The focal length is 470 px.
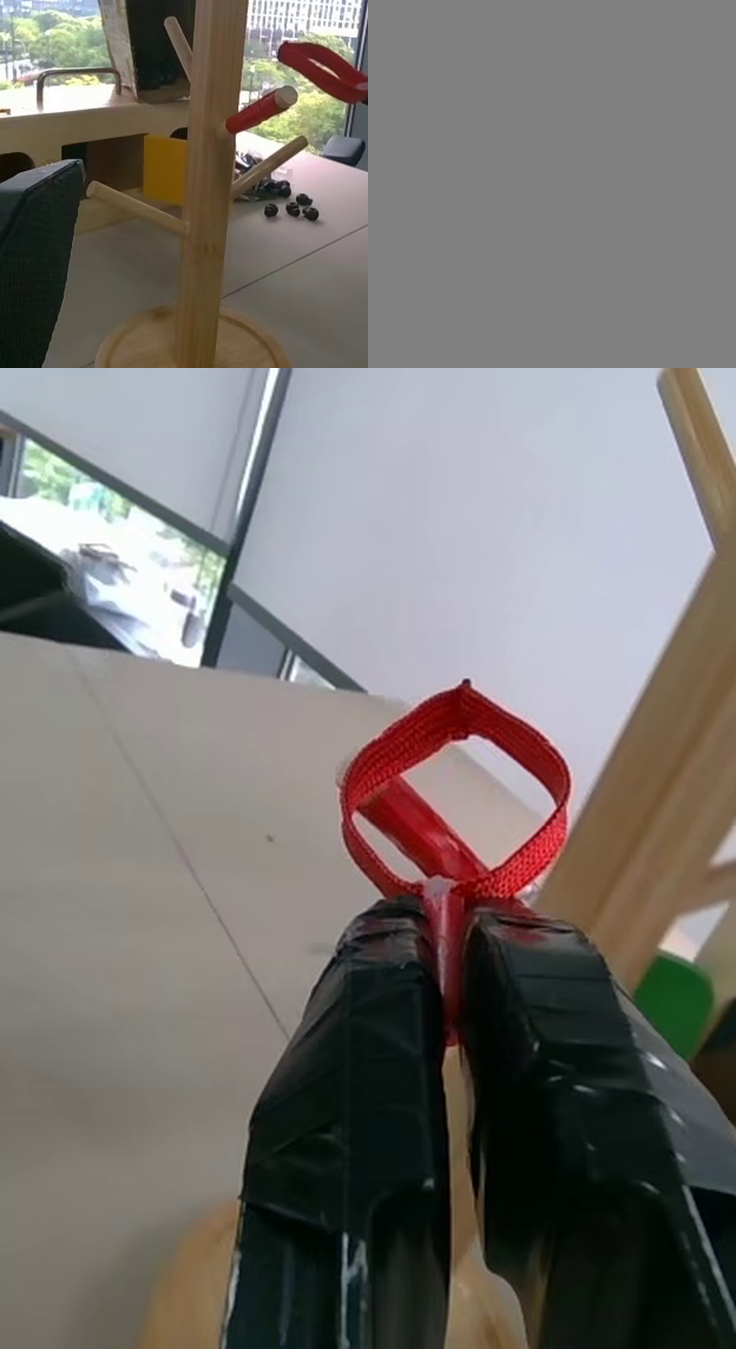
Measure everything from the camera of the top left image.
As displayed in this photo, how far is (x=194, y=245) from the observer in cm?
27.0

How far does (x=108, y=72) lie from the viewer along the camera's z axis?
0.51 metres

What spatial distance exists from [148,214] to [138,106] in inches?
9.98

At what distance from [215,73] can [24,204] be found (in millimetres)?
166

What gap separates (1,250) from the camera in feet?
0.21

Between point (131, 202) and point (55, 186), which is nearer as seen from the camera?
point (55, 186)

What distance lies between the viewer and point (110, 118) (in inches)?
18.47

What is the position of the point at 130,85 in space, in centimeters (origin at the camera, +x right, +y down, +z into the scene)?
(-5.9, -10.9, 50.7)

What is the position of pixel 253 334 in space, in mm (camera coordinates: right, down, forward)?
(51, 111, 350)

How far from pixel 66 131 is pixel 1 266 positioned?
39.1 centimetres

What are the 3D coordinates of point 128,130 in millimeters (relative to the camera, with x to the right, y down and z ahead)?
(-57, -57, 489)

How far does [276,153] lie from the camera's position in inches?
11.13

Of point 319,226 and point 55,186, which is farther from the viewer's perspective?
point 319,226

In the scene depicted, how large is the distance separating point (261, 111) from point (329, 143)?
92.4 cm

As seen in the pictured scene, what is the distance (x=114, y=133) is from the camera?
0.48m

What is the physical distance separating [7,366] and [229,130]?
6.45 inches

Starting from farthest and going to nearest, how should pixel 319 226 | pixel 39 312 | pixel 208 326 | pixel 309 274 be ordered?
pixel 319 226, pixel 309 274, pixel 208 326, pixel 39 312

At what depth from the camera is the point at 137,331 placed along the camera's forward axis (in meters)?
0.34

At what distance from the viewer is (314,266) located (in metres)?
0.48

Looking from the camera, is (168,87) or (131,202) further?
(168,87)

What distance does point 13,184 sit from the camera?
0.265 feet

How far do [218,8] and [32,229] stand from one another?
17.0 centimetres

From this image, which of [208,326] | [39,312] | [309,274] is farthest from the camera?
[309,274]
